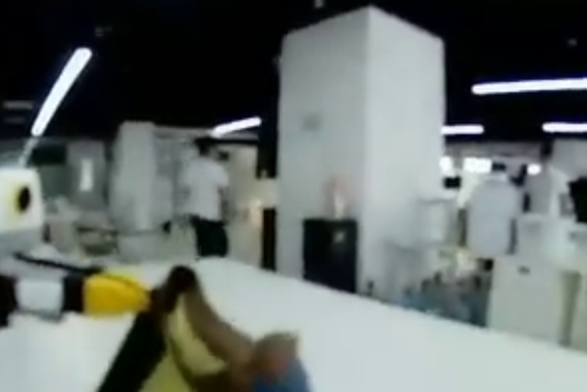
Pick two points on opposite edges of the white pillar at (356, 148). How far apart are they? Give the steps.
True size ≈ 137.0 cm
Opposite edges: (278, 148), (442, 148)
Apparent size = 442 - 278 = 164 px
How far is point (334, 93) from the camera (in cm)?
301.4
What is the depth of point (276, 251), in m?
3.502
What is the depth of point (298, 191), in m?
3.303
